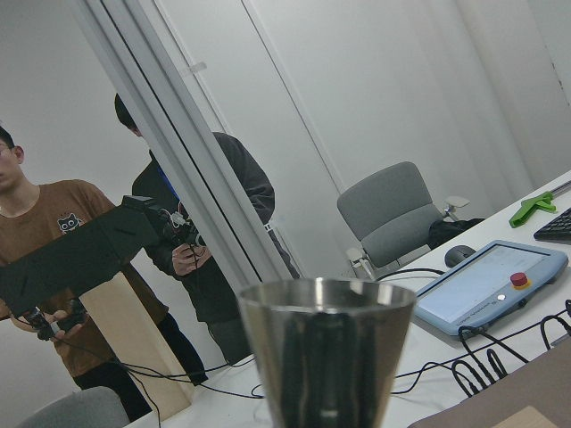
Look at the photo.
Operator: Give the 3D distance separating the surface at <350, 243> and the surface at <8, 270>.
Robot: around 1.80 metres
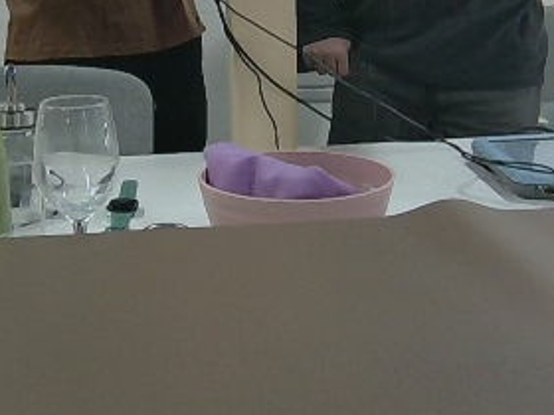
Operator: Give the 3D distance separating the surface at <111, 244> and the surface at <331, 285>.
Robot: around 0.18 metres
